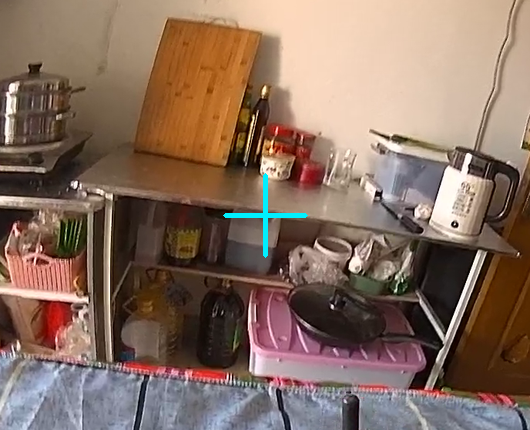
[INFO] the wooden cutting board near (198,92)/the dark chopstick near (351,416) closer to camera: dark chopstick
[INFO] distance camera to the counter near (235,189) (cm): 127
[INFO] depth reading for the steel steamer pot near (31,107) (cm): 117
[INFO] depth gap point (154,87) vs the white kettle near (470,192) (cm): 29
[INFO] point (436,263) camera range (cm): 154
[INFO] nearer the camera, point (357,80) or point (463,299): point (463,299)
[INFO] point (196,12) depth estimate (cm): 143
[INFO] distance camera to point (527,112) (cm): 154
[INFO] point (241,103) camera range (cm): 145
